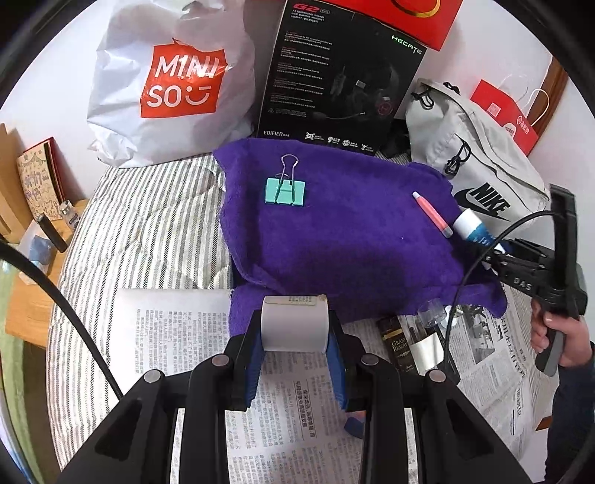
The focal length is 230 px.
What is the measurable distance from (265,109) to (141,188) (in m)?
0.195

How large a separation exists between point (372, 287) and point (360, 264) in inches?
1.03

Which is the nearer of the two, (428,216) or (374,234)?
(374,234)

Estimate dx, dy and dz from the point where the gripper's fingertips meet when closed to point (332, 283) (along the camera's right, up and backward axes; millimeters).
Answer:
(35, 13, -72)

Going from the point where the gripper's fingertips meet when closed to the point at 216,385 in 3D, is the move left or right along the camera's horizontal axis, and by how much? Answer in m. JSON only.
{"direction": "left", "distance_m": 0.026}

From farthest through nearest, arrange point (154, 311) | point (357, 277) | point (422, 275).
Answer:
point (422, 275), point (357, 277), point (154, 311)

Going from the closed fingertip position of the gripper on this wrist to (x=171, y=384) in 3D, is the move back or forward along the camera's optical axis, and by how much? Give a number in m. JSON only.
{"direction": "back", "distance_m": 0.061}

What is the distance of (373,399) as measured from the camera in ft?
0.192

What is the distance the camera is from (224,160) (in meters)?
0.232

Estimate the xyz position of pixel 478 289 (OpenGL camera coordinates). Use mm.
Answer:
(216, -36, -201)

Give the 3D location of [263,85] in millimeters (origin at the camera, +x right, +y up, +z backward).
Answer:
(-43, 240, -248)

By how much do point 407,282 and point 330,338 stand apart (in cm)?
16.2

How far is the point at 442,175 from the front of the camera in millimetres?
305

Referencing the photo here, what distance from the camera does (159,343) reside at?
0.143 meters

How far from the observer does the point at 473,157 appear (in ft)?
0.864

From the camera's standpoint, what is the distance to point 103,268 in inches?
6.41

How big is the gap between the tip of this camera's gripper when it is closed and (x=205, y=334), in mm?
76

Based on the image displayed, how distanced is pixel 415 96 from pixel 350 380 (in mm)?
454

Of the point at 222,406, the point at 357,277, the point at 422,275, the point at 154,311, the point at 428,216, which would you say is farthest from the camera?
the point at 428,216

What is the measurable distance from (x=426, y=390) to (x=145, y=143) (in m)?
0.324

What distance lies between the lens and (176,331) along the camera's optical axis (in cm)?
15.2

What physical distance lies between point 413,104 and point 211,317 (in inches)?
18.03

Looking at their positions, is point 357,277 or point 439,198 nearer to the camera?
point 357,277

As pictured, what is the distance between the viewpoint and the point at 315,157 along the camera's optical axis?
271 millimetres

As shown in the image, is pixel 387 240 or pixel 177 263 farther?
pixel 387 240

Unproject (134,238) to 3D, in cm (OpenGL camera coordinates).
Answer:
(-16.1, 2.1, -18.9)

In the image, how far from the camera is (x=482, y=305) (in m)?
0.234
